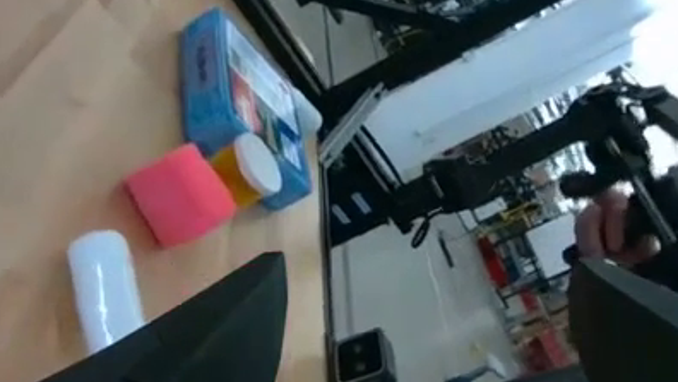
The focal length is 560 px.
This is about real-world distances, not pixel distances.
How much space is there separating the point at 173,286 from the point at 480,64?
3.825 meters

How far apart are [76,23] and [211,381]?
1.236 ft

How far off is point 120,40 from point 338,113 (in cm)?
41.7

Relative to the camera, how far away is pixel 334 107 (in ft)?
2.650

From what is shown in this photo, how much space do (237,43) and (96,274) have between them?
11.72 inches

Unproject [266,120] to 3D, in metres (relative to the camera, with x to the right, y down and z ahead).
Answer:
(-0.066, -0.065, 0.513)

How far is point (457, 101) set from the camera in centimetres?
399.6

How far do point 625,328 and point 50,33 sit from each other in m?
0.374

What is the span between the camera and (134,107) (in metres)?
0.400

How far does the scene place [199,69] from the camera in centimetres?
48.3

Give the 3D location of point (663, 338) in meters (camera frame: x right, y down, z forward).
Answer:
(0.045, 0.020, 0.073)

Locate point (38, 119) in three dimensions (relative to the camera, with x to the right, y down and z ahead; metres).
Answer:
(-0.166, -0.040, 0.317)

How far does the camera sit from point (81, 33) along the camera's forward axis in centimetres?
38.2

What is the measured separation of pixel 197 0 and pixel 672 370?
1.966ft

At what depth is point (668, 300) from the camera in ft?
0.264

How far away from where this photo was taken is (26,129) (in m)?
0.306

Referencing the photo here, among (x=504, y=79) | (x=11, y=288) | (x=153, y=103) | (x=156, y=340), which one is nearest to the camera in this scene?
(x=156, y=340)

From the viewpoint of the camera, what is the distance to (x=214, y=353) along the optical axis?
0.071 metres

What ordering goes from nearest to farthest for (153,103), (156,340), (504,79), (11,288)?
(156,340), (11,288), (153,103), (504,79)

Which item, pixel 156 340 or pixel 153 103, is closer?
pixel 156 340

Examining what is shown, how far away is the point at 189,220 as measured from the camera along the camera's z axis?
0.351 meters

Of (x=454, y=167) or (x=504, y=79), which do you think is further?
(x=504, y=79)
